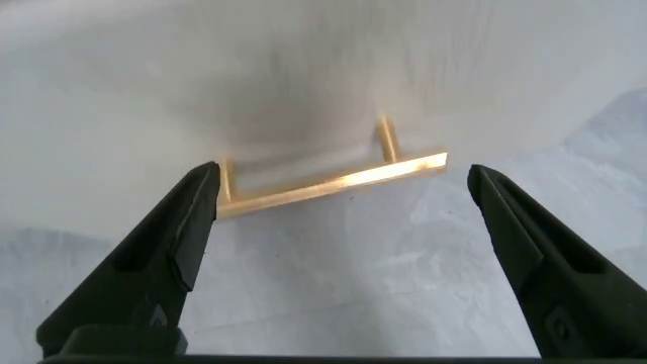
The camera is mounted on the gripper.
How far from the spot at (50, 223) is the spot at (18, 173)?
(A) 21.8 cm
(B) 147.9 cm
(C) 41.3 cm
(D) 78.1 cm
A
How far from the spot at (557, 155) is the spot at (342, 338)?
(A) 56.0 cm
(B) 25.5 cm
A
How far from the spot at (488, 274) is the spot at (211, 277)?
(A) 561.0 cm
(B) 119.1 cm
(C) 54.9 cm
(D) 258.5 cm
C
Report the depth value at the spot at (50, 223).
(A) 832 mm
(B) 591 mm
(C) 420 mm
B
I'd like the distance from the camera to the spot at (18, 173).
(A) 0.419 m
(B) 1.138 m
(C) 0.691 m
A
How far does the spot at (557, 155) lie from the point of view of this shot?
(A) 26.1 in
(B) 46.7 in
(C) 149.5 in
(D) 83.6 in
A
